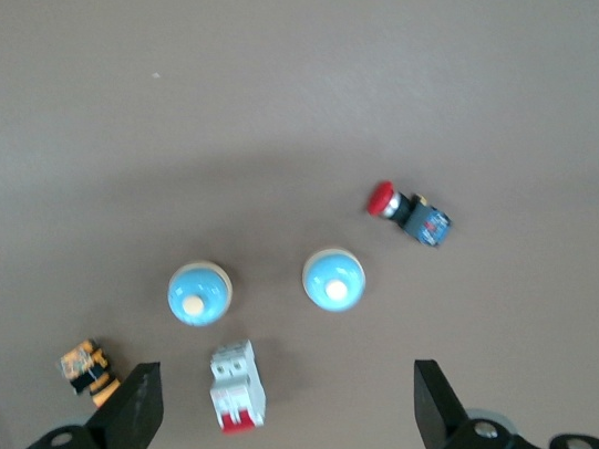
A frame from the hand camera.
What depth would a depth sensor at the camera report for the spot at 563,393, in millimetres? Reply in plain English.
The camera is separated from the spot at 563,393 by 482 mm.
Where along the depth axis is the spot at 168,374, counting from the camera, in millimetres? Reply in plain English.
Along the camera's viewing axis, the spot at 168,374 is 483 mm out.
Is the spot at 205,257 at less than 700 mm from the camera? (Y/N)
Y
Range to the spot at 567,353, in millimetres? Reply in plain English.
In camera coordinates, the spot at 567,353 has a depth of 471 mm.
